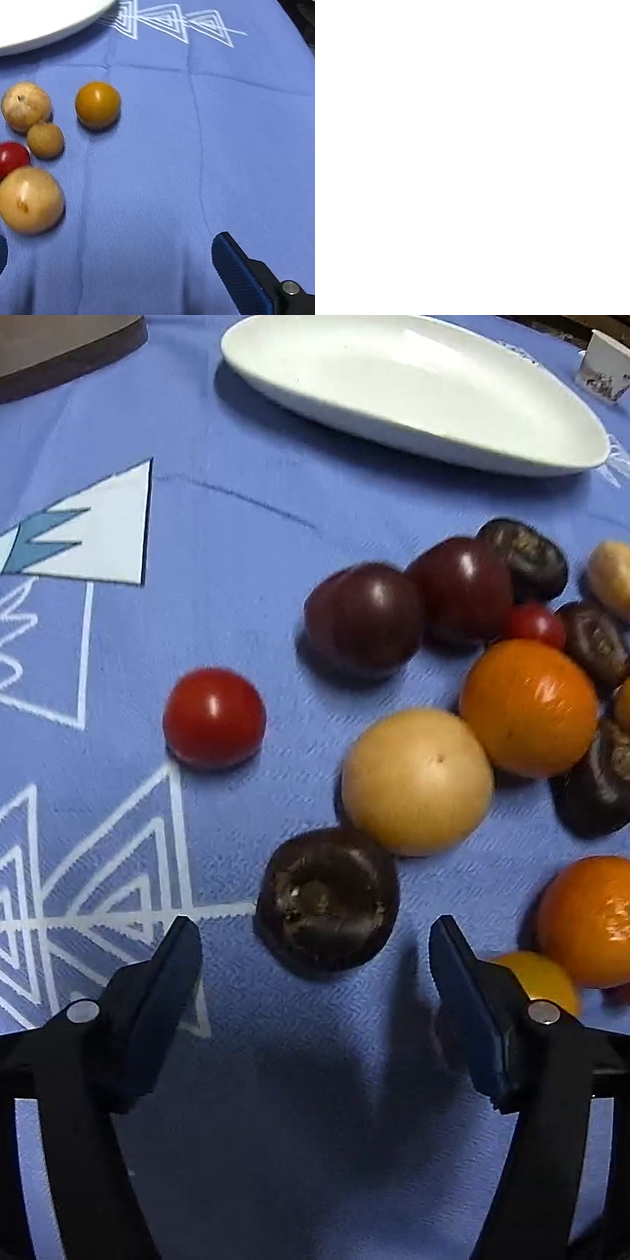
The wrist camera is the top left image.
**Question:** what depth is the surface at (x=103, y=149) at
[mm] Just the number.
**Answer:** 194

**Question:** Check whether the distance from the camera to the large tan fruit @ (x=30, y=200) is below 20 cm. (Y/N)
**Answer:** Y.

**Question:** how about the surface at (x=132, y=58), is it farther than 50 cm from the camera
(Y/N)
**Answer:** N.

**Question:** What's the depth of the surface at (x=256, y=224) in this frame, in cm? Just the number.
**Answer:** 18.8

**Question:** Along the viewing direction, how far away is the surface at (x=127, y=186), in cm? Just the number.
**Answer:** 18.5

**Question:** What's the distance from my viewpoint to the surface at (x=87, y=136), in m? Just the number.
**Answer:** 0.197

